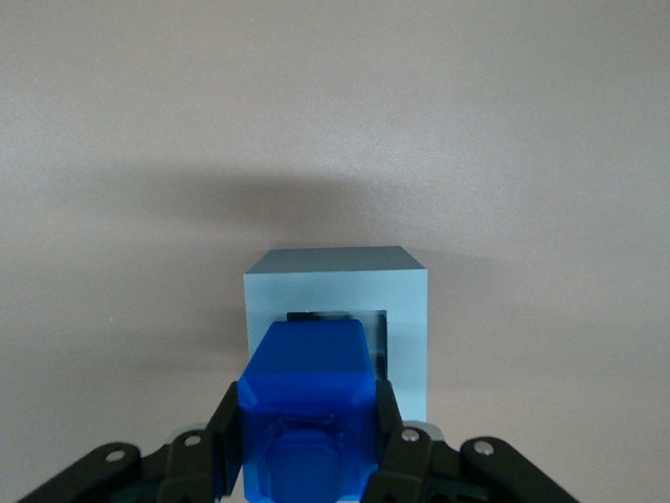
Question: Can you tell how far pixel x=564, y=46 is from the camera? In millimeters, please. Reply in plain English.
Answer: Measured from the camera, pixel x=564, y=46 is 256 mm away.

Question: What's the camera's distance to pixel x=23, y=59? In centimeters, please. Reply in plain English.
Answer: In this image, the depth of pixel x=23, y=59 is roughly 25 cm.

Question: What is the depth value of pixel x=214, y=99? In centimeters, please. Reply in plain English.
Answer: The range from the camera to pixel x=214, y=99 is 26 cm.

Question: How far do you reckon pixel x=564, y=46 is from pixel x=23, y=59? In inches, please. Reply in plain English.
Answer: The Euclidean distance from pixel x=564, y=46 to pixel x=23, y=59 measures 13 in.

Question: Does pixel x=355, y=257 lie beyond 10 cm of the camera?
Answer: Yes

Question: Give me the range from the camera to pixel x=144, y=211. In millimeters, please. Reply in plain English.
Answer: Pixel x=144, y=211 lies at roughly 264 mm from the camera.

